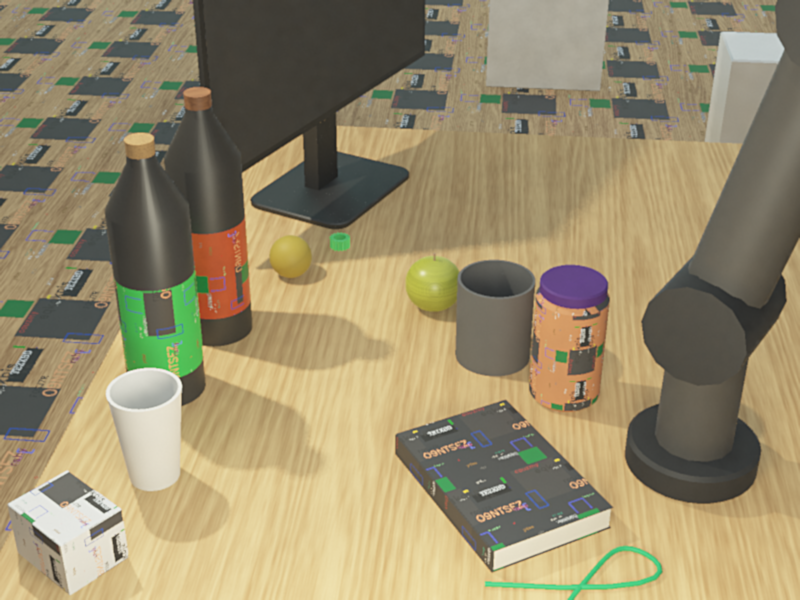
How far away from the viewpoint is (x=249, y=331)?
150.5cm

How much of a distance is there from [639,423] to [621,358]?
0.179 meters

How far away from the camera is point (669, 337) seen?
1.170 m

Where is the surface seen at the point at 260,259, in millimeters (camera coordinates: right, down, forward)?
(-191, -55, 1665)

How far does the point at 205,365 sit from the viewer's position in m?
1.447

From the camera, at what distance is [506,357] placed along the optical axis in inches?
55.83

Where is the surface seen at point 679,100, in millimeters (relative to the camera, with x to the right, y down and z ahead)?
(932, -665, 4060)

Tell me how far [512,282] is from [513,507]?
34.8 centimetres

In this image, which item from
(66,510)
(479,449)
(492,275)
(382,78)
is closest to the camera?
(66,510)

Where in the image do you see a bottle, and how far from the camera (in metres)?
(155,270), 1.279 metres

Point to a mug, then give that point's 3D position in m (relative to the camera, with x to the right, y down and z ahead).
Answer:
(494, 320), at (0.108, 0.023, 1.390)

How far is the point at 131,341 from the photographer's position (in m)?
1.333

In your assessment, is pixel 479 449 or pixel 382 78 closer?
pixel 479 449

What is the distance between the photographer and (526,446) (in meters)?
1.274

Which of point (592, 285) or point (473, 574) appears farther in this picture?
point (592, 285)

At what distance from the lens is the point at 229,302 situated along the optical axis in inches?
57.32

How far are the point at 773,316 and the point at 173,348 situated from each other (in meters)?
0.631

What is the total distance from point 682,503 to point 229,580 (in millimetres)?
462

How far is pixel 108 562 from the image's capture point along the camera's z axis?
1148 millimetres
